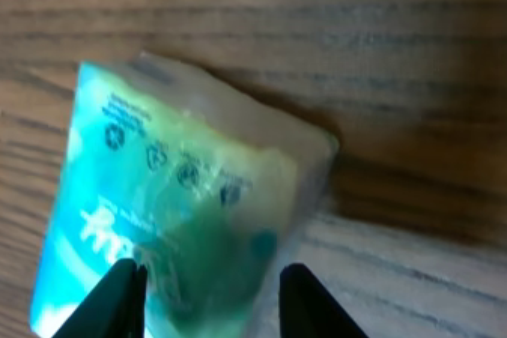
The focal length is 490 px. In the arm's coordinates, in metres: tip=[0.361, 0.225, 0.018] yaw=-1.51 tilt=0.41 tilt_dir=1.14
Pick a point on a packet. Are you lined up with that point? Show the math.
Packet: at (196, 169)
Where the gripper would land: (223, 286)
Offset right in the picture ≈ -0.004 m
Offset up in the picture ≈ 0.025 m
Picture right, in the arm's axes = (cos(yaw), sin(yaw)) = (cos(-1.51), sin(-1.51)) = (0.061, -0.998)
Picture up, in the arm's axes = (-sin(yaw), cos(yaw)) = (0.998, 0.061)
Move = offset right × picture right + offset up × picture up = -0.004 × (0.061, -0.998) + 0.025 × (0.998, 0.061) = (0.025, 0.006) m
Target = tip + move = (0.361, 0.225) + (0.025, 0.006) = (0.386, 0.231) m
Length of the move = √(0.025² + 0.006²) = 0.026 m
Lined up (within 0.02 m)? 0.026 ≥ 0.02, so no
